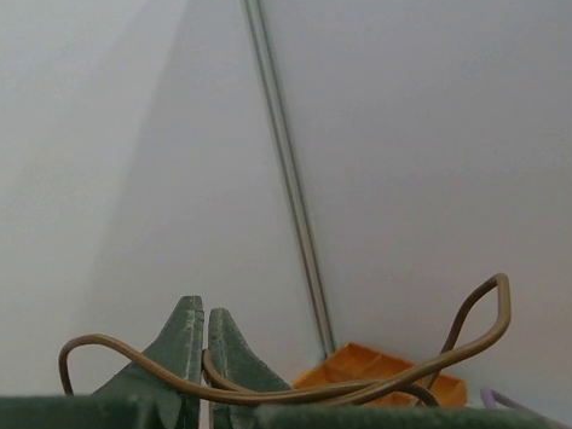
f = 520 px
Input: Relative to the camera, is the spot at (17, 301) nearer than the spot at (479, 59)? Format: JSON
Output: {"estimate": true}
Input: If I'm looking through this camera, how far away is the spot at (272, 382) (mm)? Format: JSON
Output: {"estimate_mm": 88}
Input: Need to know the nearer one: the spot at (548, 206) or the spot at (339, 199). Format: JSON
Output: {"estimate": "spot at (548, 206)"}
